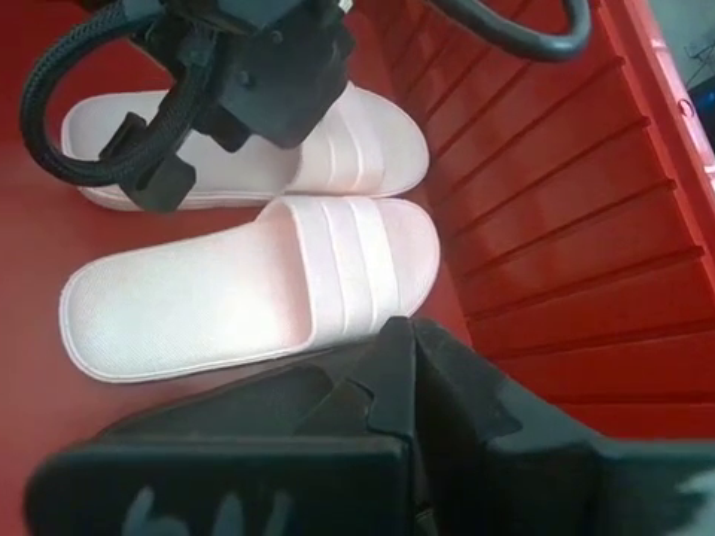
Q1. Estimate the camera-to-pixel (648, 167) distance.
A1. ~23.1 centimeters

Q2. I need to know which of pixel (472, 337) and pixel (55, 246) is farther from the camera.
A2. Pixel (472, 337)

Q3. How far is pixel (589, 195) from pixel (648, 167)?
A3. ~3.7 centimeters

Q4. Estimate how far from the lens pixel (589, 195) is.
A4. ~26.5 centimeters

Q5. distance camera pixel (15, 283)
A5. ~28.9 centimeters

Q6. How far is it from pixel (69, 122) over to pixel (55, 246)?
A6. ~7.8 centimeters

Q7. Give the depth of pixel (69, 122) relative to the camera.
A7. ~29.8 centimeters

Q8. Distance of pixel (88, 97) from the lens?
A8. ~33.3 centimeters

